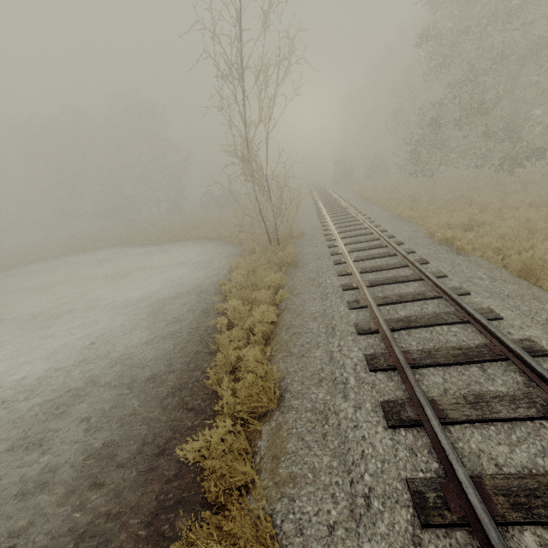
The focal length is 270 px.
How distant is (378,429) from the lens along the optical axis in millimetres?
3389

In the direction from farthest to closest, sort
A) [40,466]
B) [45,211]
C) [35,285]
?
[45,211] → [35,285] → [40,466]

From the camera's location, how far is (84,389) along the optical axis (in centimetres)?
663

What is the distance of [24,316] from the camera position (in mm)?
12891

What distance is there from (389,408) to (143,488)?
3.72 m

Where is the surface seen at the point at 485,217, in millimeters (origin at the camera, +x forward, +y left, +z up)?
(10867, -8371, 2224)

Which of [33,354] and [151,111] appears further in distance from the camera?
[151,111]

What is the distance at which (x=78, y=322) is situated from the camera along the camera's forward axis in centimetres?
1081

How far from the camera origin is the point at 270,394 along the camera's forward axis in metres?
4.23

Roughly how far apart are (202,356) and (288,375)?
286cm

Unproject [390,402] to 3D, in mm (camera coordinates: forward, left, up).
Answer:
(3652, -1547, -1706)

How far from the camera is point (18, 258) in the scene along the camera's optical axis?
31.1 m

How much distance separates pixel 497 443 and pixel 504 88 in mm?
17480

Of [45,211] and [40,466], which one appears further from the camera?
[45,211]

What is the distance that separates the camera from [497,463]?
2.79 meters

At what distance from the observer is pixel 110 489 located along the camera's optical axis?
4.13 meters

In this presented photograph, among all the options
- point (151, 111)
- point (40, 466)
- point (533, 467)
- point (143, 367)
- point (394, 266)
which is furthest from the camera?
point (151, 111)

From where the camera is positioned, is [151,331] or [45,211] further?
[45,211]

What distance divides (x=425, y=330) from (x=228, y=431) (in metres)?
3.81

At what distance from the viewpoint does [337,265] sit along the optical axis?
8.79 m

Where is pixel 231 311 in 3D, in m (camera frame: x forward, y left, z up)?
(8.59, 1.33, -1.17)

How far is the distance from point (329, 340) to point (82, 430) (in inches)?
203
